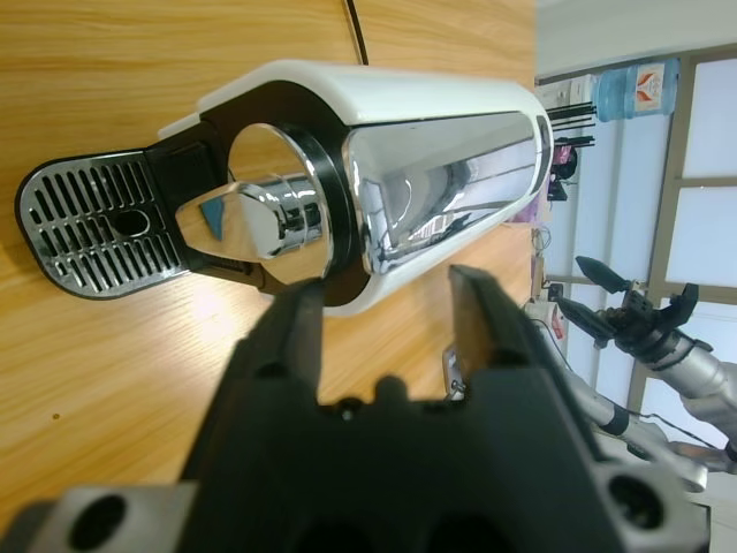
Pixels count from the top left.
Query: What depth would a depth sensor at the camera report for the spot at pixel x=62, y=312?
Result: About 0.215 meters.
Query: Which one is more distant from the lens: the drip tray at x=98, y=225 or the chrome spout at x=259, y=220?
Result: The drip tray.
Query: How far away from the viewer does the spot at pixel x=131, y=206 sit?
Result: About 0.214 meters.
